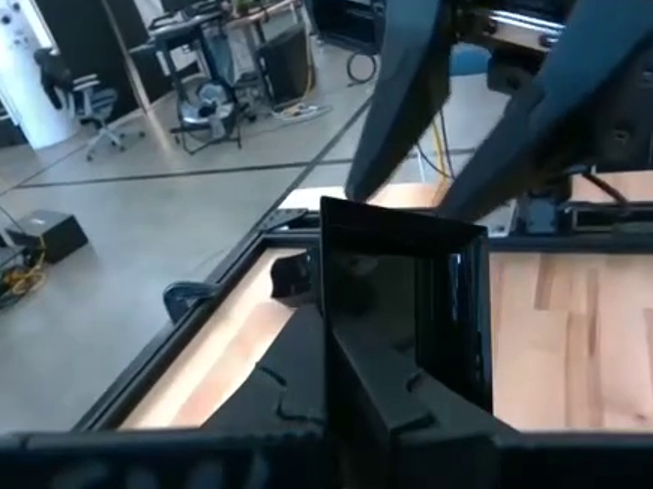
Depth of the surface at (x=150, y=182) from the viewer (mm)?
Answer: 3690
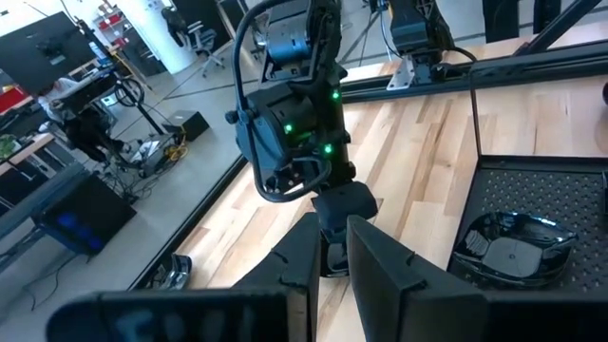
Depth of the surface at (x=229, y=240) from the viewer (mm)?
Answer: 542
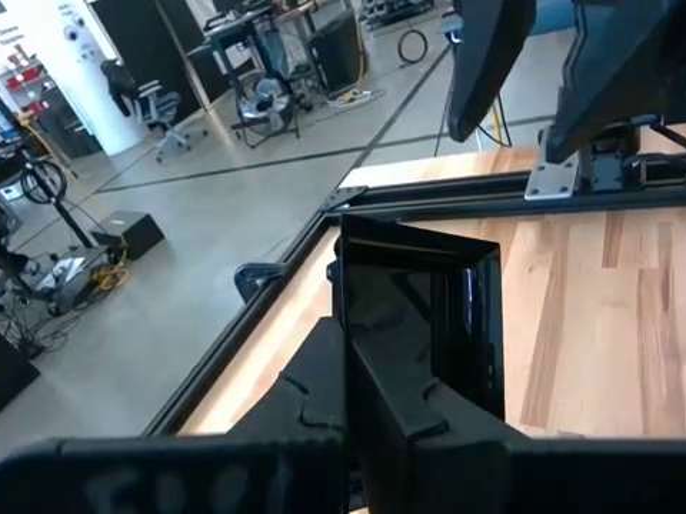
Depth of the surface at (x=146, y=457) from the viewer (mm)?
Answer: 34
